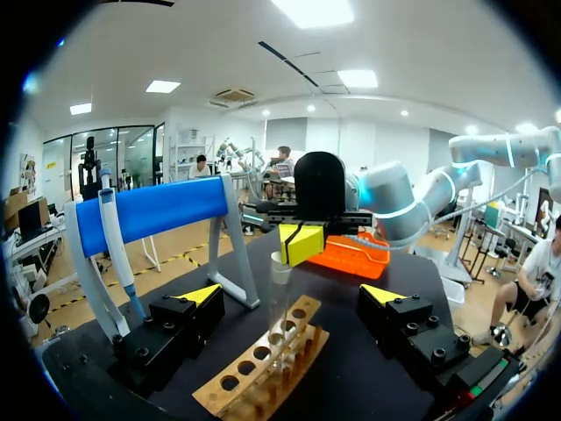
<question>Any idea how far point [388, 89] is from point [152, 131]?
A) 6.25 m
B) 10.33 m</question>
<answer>A</answer>
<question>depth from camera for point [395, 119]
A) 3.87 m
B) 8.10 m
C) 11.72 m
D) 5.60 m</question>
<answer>A</answer>
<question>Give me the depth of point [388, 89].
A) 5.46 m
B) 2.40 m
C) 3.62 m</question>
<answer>B</answer>
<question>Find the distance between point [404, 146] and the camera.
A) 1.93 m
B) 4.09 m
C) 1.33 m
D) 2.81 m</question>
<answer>B</answer>
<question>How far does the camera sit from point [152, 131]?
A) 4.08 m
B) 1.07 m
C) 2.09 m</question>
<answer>A</answer>
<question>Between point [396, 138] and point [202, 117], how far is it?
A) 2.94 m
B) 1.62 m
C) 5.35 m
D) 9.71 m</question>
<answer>C</answer>
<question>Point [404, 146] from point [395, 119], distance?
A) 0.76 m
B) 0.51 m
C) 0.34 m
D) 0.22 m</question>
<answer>A</answer>
